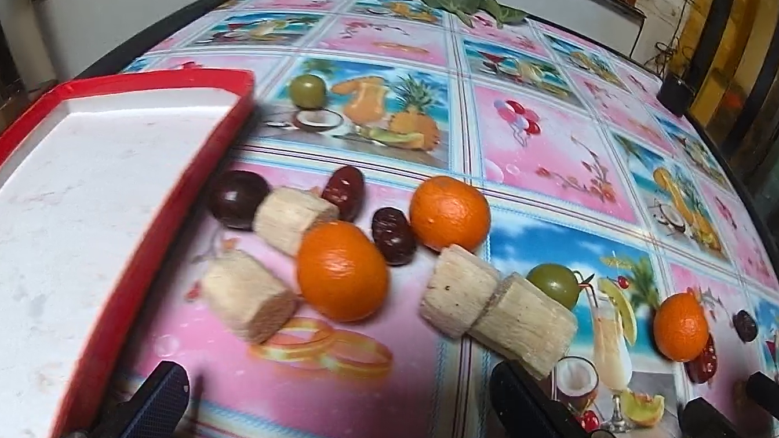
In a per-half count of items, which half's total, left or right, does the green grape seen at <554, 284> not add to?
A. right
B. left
B
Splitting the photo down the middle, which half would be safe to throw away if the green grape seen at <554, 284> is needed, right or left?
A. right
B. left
B
